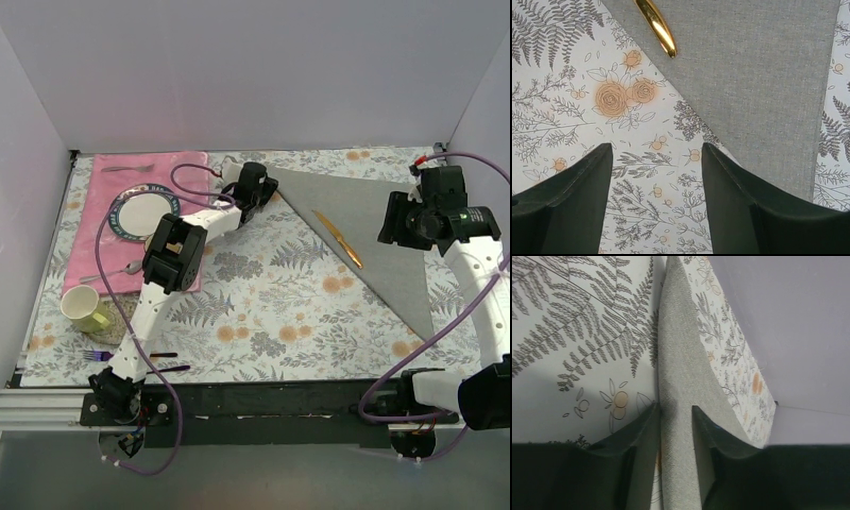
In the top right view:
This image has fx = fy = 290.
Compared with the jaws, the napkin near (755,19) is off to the right.
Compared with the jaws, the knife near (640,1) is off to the left.
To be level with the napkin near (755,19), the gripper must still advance 7.4 inches.
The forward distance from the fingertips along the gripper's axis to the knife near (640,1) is 8.5 inches.
